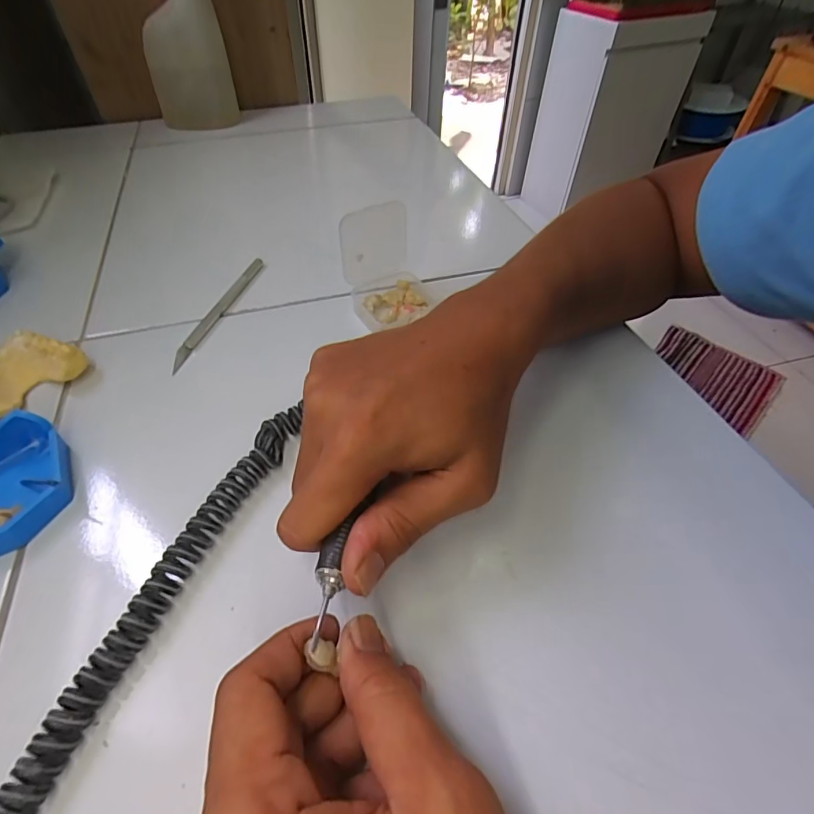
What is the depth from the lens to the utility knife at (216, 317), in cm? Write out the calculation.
Edges: (261, 260), (172, 367)
Actual size across the view ≈ 11.0 cm
Size in pixels = √((261 − 172)² + (367 − 260)²) = 139 px
Focal length ≈ 460 px
Depth = focal length × actual size ÷ size in pixels = 460 × 11.0 ÷ 139 = 36.4 cm
